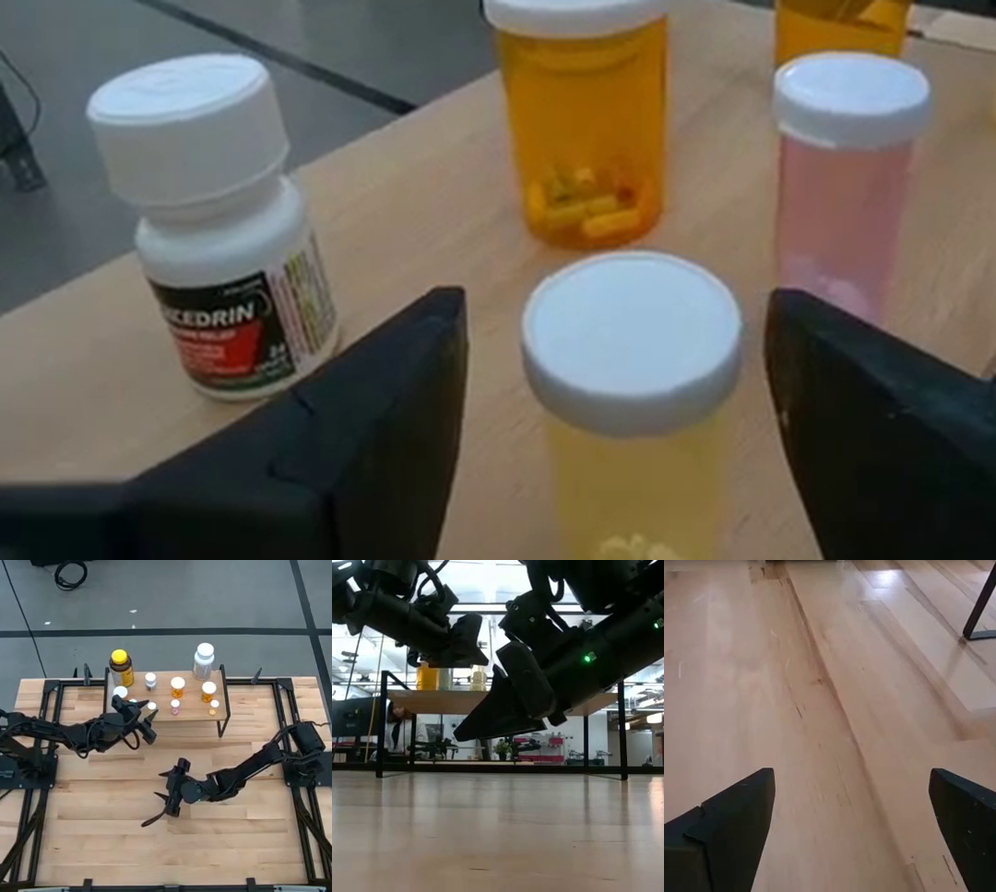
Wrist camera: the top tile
the pink vial at [847, 196] offset left or right of the jaws ... Right: 43 mm.
the pink vial at [847, 196] forward separation from the gripper tips along the tool axis ... 45 mm.
Fingers up or down in cam image for the pale yellow vial at [624, 517] ... Down.
